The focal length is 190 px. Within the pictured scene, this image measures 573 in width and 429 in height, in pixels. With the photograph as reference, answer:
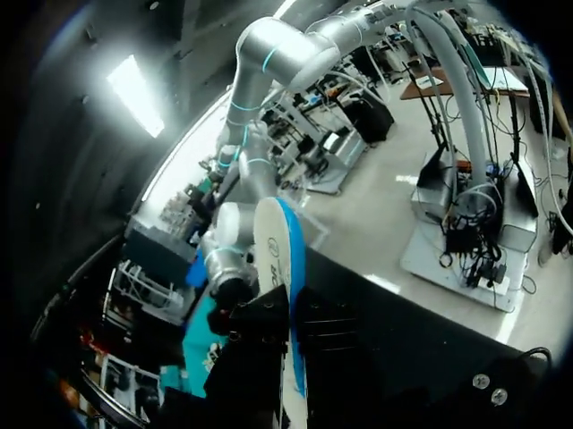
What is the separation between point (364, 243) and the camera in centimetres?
133.5

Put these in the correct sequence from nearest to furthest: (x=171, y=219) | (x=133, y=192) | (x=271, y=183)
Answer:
1. (x=271, y=183)
2. (x=133, y=192)
3. (x=171, y=219)

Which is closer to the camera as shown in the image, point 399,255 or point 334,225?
point 399,255

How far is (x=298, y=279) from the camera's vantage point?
9.5 centimetres

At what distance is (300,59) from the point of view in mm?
239

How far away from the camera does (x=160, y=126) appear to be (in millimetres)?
2226

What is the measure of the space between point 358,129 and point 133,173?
4747 millimetres

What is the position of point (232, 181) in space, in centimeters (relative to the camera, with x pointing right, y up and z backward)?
(-84.7, 53.7, -256.0)

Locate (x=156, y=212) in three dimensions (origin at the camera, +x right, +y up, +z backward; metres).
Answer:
(-3.764, 0.205, -4.266)

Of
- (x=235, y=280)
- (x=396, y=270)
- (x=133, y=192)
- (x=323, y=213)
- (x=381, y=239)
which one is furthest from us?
(x=133, y=192)

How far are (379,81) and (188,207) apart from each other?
5532 mm

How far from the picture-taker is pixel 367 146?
197.8cm

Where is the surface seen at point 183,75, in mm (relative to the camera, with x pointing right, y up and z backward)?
(-1969, 2633, -2256)

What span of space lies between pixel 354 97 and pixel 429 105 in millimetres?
995

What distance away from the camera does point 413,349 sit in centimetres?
23.9

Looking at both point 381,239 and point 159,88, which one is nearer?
point 381,239

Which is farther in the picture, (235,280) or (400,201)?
(400,201)

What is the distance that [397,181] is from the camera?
1395mm

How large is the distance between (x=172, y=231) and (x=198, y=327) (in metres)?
5.00

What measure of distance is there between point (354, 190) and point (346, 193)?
9.3 centimetres

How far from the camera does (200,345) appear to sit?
2.022ft

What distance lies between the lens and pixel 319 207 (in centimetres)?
201.6

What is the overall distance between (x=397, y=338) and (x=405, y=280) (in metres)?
0.82
